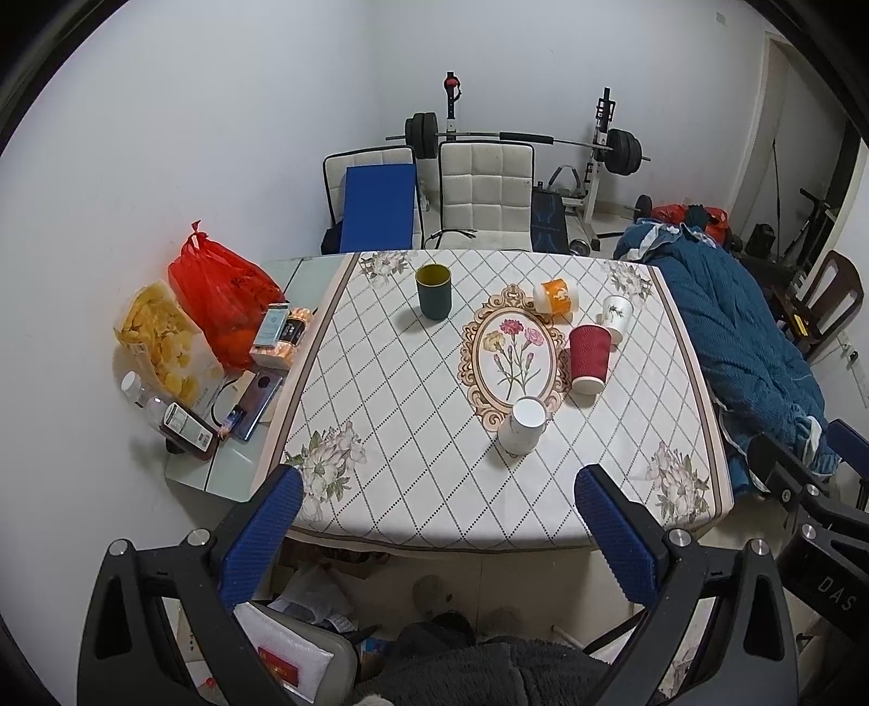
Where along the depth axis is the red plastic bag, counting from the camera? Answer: ~60.4 centimetres.
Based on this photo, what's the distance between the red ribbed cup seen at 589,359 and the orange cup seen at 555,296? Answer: ~17.0 centimetres.
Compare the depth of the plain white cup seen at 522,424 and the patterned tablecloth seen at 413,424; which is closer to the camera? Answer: The plain white cup.
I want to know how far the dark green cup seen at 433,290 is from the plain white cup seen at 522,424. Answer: ~32.0 centimetres.
